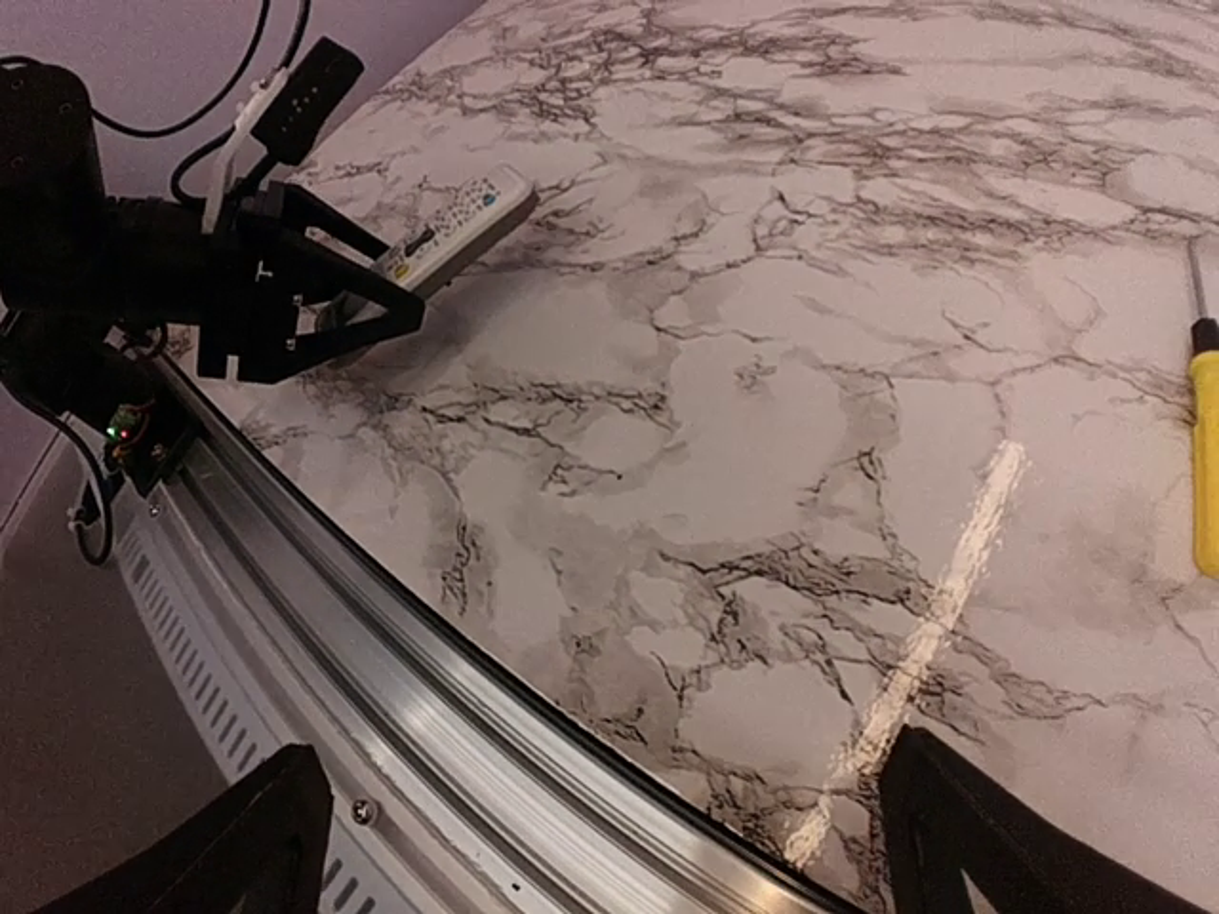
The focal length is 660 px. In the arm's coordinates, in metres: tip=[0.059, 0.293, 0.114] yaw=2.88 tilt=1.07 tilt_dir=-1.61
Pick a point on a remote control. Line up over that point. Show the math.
Remote control: pixel (492, 204)
Spot straight below the gripper: (736, 796)
Gap right in the image ≈ -0.071 m
Gap up in the image ≈ 0.244 m
Image right, in the arm's axes = (cos(yaw), sin(yaw)) = (cos(2.88), sin(2.88)) = (-0.966, 0.259)
Image up, in the arm's axes = (-sin(yaw), cos(yaw)) = (-0.259, -0.966)
Move = gap right × image right + gap up × image up = -0.071 × (-0.966, 0.259) + 0.244 × (-0.259, -0.966) = (0.005, -0.254) m
Goal = tip + move = (0.059, 0.293) + (0.005, -0.254) = (0.064, 0.039) m
Distance to move = √(0.005² + (-0.254)²) = 0.254 m
Lined up to begin with (within 0.02 m)? 0.254 ≥ 0.02, so no
